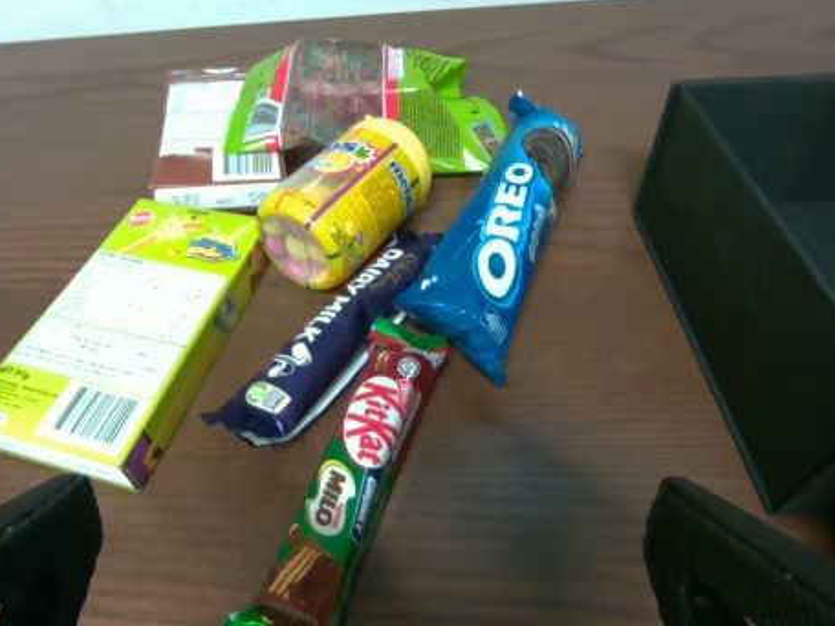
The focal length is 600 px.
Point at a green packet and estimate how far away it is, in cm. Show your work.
Pixel: (332, 83)
Opposite edges: (241, 91), (500, 117)
Apparent size = sqrt((500 - 241)**2 + (117 - 91)**2) = 260 px
Physical size ~ 16.9 cm
Depth = focal length * physical size / apparent size = 600 * 16.9 / 260 = 39.0 cm
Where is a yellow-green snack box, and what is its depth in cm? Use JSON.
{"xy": [79, 405], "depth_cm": 23.9}
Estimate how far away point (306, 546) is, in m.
0.198
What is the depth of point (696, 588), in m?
0.082
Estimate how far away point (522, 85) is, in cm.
44.7
